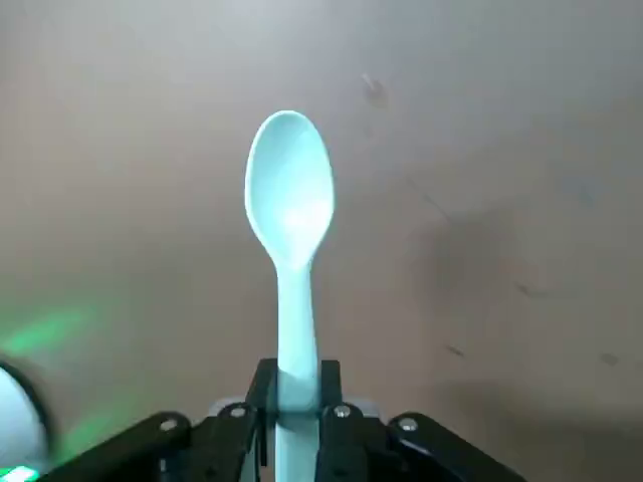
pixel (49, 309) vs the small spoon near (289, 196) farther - Pixel (49, 309)
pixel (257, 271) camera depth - 11.1 inches
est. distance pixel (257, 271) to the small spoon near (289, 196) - 5.6 inches
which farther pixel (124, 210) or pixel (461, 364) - Pixel (124, 210)
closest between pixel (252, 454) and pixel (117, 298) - Pixel (252, 454)
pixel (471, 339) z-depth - 9.0 inches
